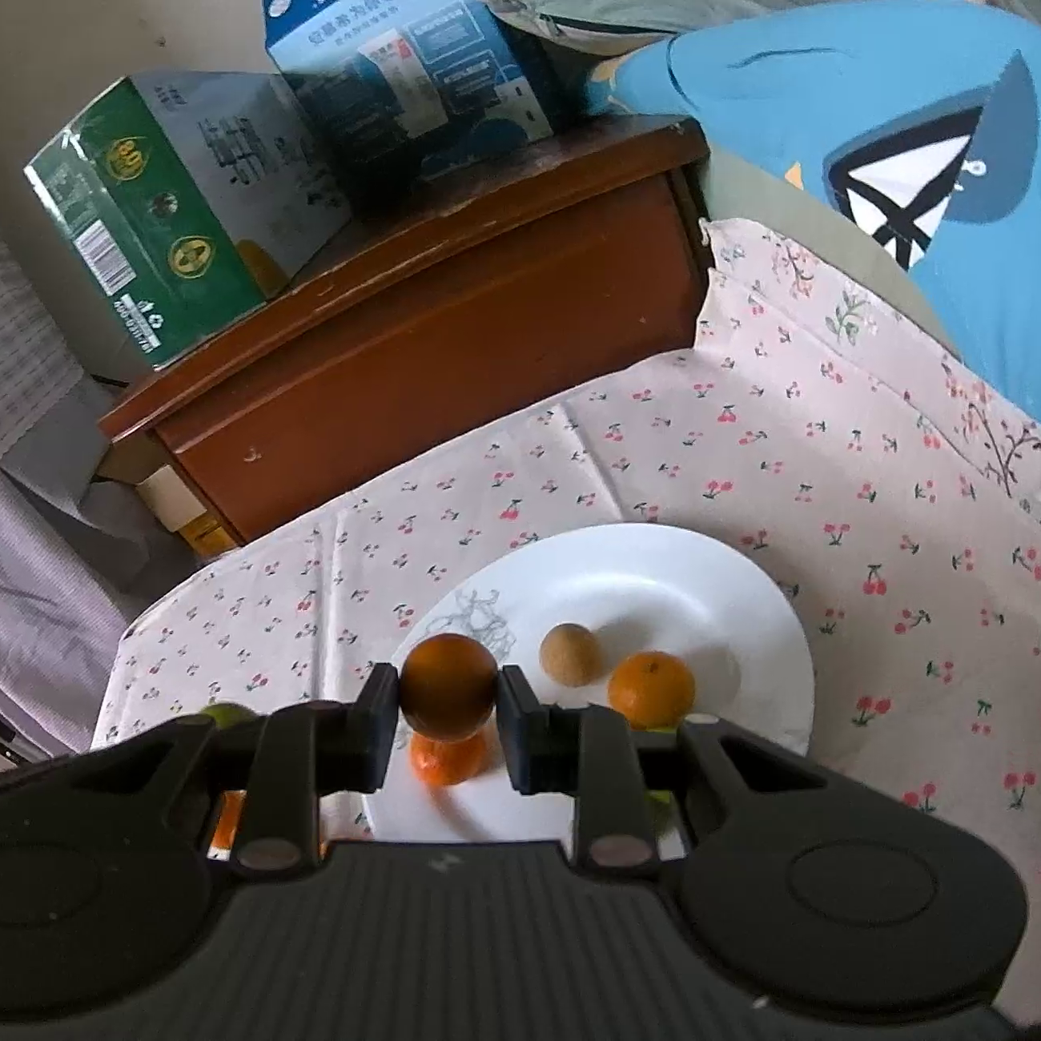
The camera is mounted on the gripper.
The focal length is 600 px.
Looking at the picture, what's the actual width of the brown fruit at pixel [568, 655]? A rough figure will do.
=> About 3cm across.
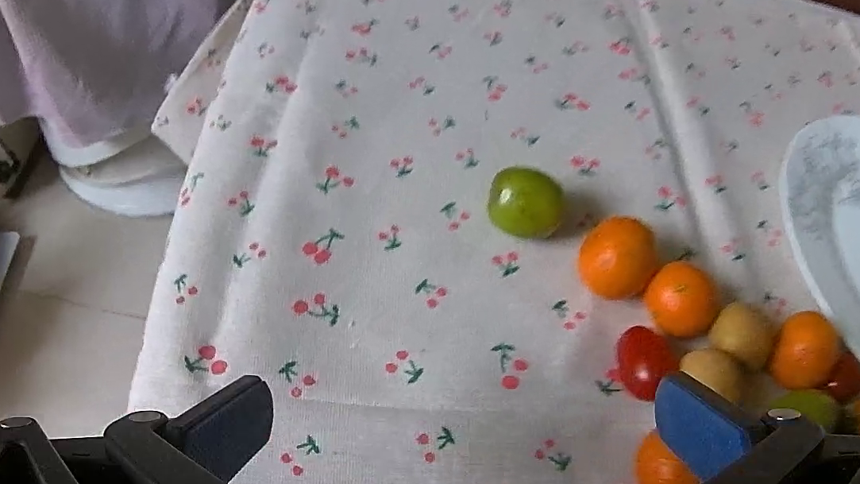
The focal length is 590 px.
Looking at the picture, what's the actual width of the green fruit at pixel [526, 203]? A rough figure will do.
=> About 3cm across.
